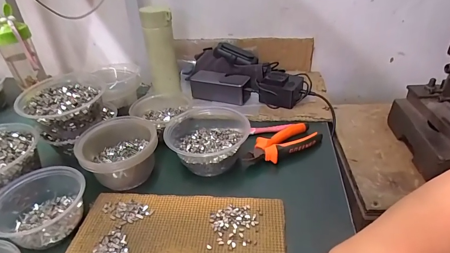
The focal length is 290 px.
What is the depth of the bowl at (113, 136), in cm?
45.9
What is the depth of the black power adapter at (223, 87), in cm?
65.5
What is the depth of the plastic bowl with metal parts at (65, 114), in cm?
51.3
